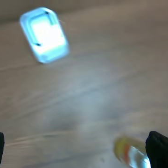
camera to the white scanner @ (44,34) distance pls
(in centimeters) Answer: 40.9 centimetres
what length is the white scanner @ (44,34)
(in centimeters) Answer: 14.7 centimetres
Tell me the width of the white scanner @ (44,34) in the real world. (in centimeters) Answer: 10.0 centimetres
